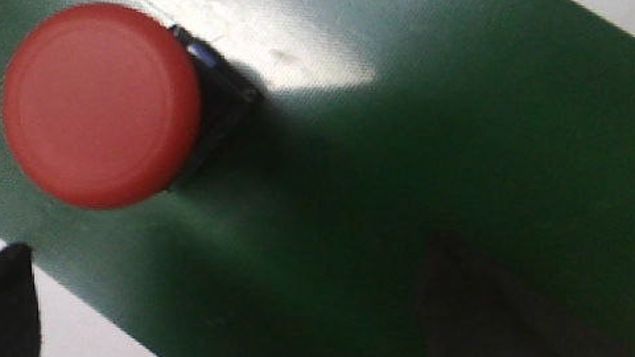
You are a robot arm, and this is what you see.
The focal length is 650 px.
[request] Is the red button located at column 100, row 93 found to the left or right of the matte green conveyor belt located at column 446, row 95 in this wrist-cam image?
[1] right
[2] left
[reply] [2] left
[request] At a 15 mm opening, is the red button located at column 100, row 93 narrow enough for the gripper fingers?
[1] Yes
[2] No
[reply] [2] No
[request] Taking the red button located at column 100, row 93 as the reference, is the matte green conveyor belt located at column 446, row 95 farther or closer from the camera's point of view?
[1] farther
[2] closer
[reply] [1] farther
